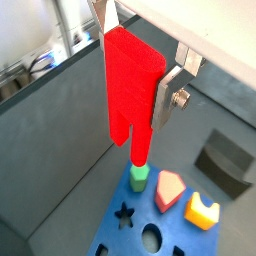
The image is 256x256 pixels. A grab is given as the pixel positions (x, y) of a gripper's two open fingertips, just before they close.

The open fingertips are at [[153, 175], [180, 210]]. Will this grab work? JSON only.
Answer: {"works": true}

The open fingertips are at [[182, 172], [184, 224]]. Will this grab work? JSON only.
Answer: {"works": false, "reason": "slips"}

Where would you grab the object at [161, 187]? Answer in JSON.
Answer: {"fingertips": [[152, 181], [184, 204]]}

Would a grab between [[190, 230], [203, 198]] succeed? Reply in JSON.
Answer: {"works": true}

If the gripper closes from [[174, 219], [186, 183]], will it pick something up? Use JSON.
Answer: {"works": false, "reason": "slips"}

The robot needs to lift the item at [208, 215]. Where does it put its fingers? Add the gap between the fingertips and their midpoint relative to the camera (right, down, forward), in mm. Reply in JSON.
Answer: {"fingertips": [[180, 210], [219, 216]], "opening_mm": 80, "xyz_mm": [157, 132, 325]}

